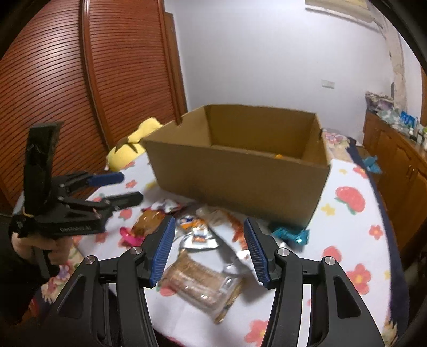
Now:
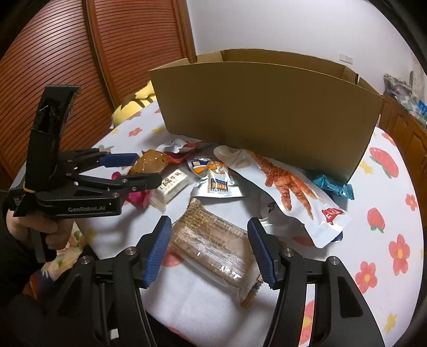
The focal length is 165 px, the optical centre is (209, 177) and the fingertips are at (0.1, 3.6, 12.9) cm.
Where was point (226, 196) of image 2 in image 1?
[205, 247]
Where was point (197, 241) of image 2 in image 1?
[185, 279]
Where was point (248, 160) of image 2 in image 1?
[222, 218]
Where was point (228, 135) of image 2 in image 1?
[208, 195]
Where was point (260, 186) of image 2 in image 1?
[227, 242]
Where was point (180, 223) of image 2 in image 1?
[173, 267]
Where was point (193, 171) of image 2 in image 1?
[181, 227]
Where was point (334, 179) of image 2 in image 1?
[292, 228]
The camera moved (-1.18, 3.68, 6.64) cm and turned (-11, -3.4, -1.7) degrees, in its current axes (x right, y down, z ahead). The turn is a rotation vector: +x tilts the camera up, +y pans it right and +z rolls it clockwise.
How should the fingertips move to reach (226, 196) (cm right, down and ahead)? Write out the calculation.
Same point in image 1: (205, 247)
Lens distortion: too large to triangulate
Depth by eye ≈ 17.1 cm
Right of the camera = (x - centre x) × depth / focal length = (226 - 209) × 17.1 / 165 = 1.8 cm
Down from the camera = (y - centre y) × depth / focal length = (196 - 177) × 17.1 / 165 = 2.0 cm
Offset = (right, down, depth) - fingertips = (1.8, 2.0, 17.1) - (0.1, 3.6, 12.9) = (1.7, -1.6, 4.2) cm
Between the fingers? no
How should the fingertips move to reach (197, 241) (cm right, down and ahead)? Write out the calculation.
Same point in image 1: (185, 279)
Lens distortion: too large to triangulate
Depth by eye ≈ 12.6 cm
Right of the camera ≈ -0.9 cm
Down from the camera ≈ 5.2 cm
Offset = (right, down, depth) - fingertips = (-0.9, 5.2, 12.6) - (0.1, 3.6, 12.9) = (-1.0, 1.6, -0.3) cm
Between the fingers? maybe
